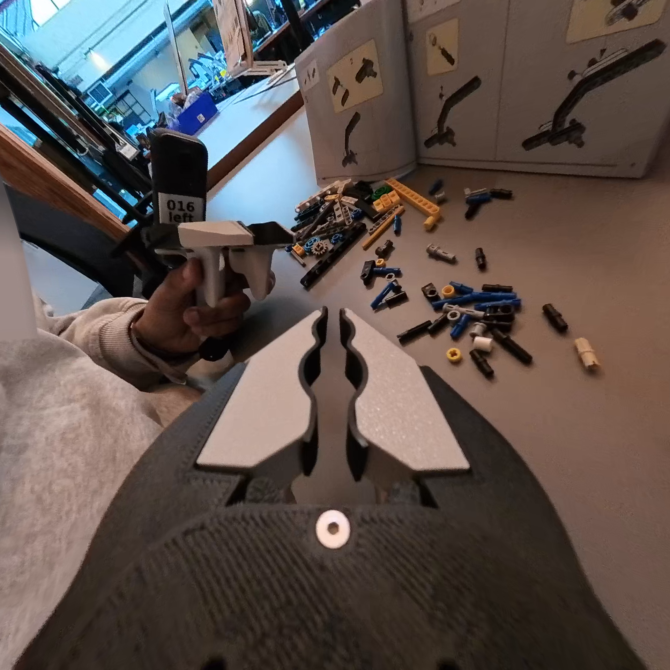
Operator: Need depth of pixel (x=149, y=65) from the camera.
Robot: 4406 mm
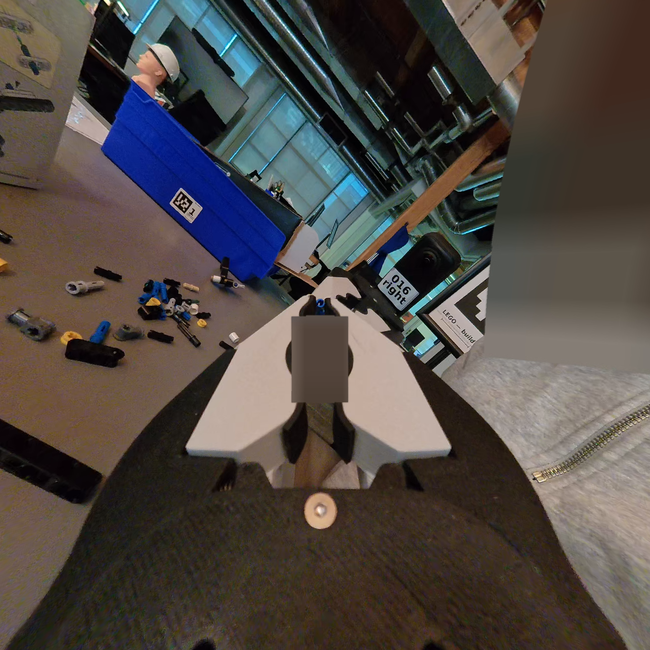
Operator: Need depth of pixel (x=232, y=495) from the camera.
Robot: 52 mm
